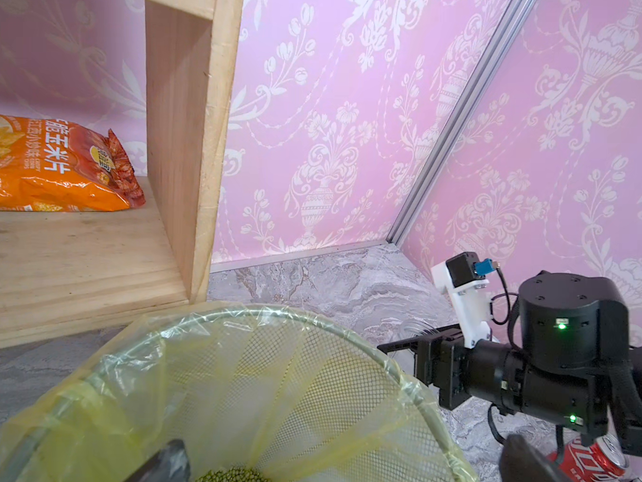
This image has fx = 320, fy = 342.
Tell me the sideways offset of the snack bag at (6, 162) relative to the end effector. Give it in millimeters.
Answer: It comes to 280mm left.
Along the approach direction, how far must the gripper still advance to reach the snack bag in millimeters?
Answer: About 210mm.
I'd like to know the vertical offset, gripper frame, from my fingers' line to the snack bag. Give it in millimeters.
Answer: That's 44mm up, gripper frame.
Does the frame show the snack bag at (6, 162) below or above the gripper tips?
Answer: The snack bag at (6, 162) appears above the gripper tips in the frame.
